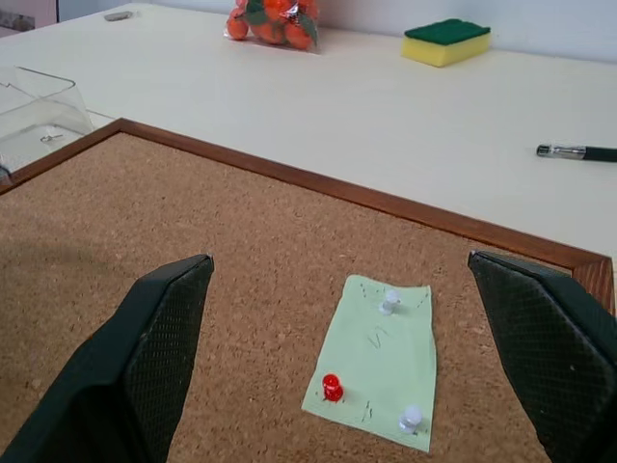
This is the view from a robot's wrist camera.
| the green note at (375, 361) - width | 4.9 cm. |
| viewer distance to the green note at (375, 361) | 16.2 cm. |
